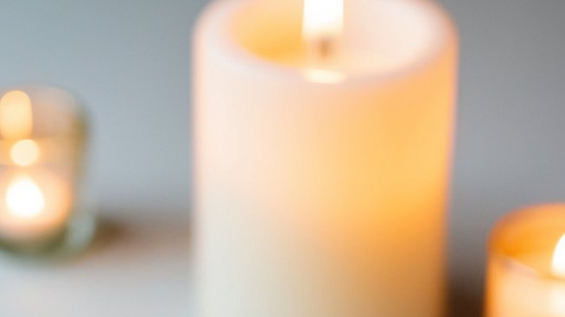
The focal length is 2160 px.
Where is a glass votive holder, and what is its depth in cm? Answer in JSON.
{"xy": [23, 163], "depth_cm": 67.3}
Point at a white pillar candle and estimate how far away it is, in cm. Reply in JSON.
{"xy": [322, 177], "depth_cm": 59.5}
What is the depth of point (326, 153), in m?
0.59
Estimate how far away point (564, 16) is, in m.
0.86
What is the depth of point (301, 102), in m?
0.58
